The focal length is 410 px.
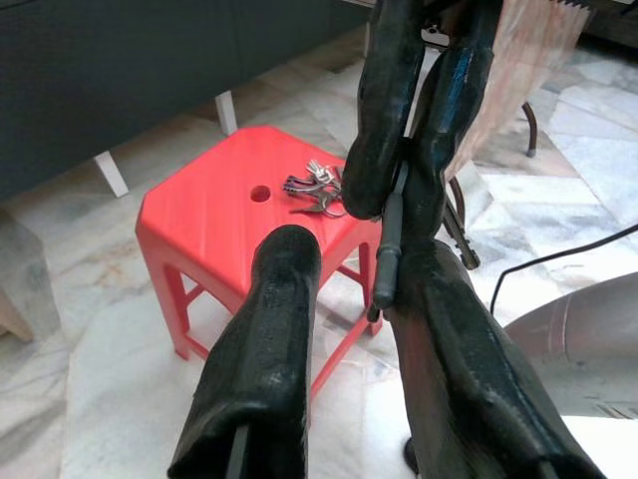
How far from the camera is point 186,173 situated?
58.9cm

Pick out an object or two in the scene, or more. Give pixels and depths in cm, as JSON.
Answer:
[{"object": "stool", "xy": [219, 214], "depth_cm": 54.2}, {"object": "keys", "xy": [316, 190], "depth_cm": 54.2}]

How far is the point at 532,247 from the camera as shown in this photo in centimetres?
107.9

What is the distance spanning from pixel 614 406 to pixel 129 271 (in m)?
1.008

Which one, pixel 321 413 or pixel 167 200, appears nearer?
pixel 167 200

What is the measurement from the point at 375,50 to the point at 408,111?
2.2cm

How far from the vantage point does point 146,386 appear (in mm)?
839

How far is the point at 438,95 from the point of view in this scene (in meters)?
0.126

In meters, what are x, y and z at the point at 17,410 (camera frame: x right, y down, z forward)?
(-0.621, 0.359, 0.819)

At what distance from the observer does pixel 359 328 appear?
34.05 inches

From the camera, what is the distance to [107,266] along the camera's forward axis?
3.377 ft

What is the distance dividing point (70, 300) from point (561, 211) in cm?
134.2

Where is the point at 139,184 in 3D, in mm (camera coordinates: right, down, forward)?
(-550, -156, 1218)

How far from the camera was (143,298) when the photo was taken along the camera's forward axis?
0.968m

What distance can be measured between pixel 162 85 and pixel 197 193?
0.517 m

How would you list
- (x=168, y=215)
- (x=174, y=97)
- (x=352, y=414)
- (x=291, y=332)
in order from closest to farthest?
1. (x=291, y=332)
2. (x=168, y=215)
3. (x=352, y=414)
4. (x=174, y=97)

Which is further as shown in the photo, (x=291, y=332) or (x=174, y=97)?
(x=174, y=97)

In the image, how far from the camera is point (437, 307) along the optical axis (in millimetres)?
69
